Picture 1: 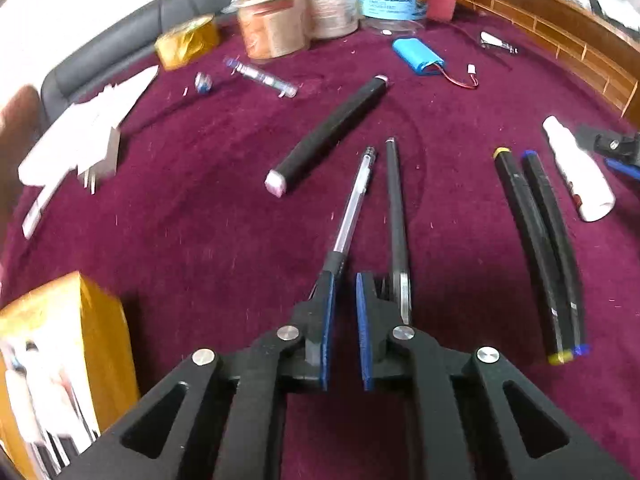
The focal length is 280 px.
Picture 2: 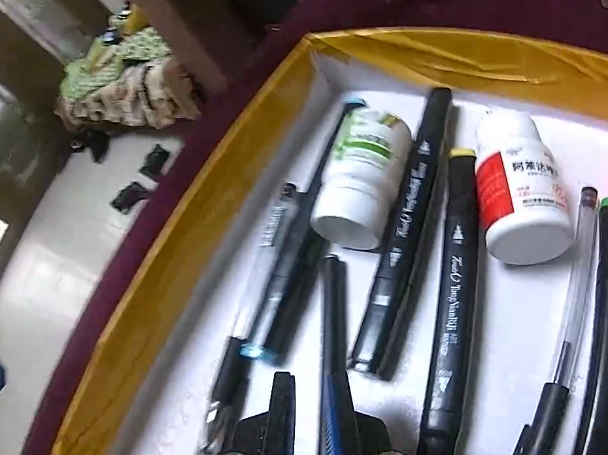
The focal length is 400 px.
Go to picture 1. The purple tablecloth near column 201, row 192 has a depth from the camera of 181 millimetres.
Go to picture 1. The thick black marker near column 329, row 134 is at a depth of 192 millimetres.
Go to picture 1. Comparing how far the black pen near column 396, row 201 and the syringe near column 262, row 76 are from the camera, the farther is the syringe.
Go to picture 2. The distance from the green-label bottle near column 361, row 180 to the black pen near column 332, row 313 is 54 millimetres.
